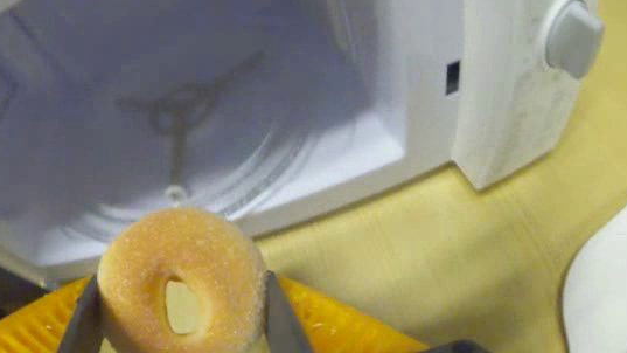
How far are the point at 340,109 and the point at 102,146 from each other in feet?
0.642

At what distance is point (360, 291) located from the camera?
0.232m

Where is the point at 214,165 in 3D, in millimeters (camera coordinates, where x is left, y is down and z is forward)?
(67, -8, 246)

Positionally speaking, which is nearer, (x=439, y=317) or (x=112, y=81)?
(x=439, y=317)

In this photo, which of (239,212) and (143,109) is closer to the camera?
(239,212)

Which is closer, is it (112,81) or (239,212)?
(239,212)

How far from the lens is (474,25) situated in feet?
0.504

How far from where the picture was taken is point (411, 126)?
0.705 feet

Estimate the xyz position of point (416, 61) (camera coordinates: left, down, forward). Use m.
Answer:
(-0.055, -0.060, 0.174)

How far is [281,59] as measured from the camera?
0.300 meters

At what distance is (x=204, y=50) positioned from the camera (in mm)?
317

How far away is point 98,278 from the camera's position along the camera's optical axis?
0.409ft

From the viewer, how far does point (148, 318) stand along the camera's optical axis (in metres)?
0.120

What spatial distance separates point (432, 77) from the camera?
0.606 feet

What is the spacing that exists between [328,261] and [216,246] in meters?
0.130

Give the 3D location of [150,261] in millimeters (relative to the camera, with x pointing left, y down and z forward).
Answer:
(58, 37, 125)

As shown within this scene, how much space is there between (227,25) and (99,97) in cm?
15.1

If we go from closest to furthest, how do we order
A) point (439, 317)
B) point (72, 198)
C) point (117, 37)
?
point (439, 317) < point (72, 198) < point (117, 37)

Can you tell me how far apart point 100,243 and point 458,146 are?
9.88 inches

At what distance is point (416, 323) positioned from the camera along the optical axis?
0.695 feet

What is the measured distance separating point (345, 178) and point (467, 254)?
105 mm

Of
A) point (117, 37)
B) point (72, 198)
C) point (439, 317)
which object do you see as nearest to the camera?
point (439, 317)

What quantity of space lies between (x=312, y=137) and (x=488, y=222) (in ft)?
0.475
